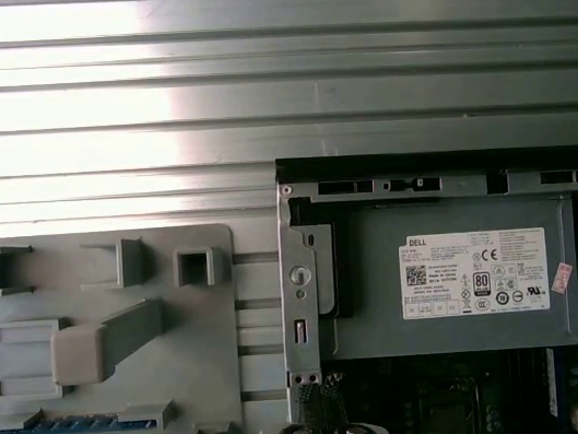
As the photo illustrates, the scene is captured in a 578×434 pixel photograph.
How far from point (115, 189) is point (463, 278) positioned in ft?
0.96

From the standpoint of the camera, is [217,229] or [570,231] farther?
[217,229]

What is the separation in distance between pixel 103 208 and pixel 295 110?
0.19 meters

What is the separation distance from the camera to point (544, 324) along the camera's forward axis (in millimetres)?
219

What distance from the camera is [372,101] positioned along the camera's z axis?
0.39 meters

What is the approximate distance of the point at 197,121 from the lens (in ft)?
1.26

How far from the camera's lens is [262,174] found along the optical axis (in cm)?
38.1

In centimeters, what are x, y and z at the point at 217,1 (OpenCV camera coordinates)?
(-6.3, -19.1, 39.0)

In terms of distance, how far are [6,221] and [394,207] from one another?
338mm

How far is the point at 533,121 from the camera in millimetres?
385

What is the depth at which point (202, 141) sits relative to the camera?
38.2 cm

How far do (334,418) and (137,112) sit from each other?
1.087 feet

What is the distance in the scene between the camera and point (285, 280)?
206 millimetres

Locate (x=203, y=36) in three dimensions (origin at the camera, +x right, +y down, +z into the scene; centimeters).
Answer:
(-7.5, -15.9, 38.8)

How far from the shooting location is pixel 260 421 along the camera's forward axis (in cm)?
36.5

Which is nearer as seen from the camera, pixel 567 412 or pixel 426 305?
pixel 426 305

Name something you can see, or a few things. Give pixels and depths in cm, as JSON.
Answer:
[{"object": "grey holder", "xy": [205, 380], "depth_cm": 36.2}]

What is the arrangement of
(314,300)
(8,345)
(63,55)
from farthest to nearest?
(63,55), (8,345), (314,300)
